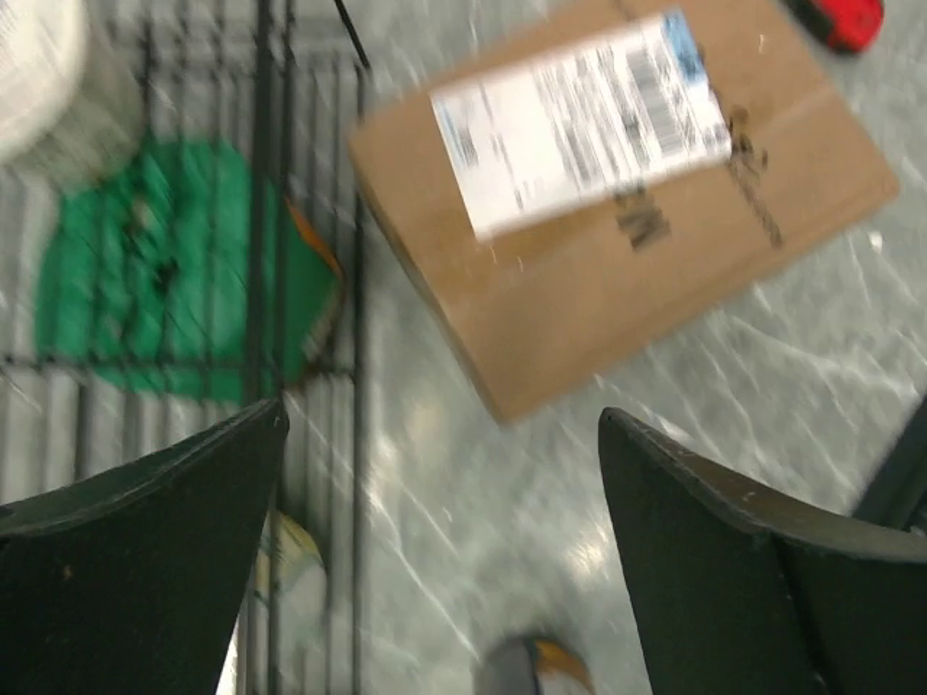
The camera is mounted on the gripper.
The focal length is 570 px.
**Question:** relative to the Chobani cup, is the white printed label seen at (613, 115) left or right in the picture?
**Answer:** right

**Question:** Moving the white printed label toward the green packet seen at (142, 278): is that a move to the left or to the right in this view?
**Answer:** left

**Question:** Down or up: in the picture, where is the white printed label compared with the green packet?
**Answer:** up

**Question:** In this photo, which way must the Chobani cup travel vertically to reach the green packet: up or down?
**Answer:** down

